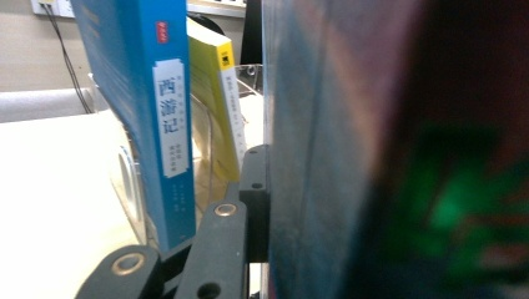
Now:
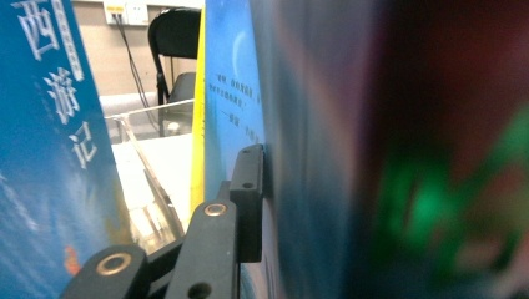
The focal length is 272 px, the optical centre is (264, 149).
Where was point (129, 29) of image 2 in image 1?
[61, 20]
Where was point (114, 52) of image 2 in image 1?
[42, 44]
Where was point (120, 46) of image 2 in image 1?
[51, 38]
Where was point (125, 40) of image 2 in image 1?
[57, 32]
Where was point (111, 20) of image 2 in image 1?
[39, 10]
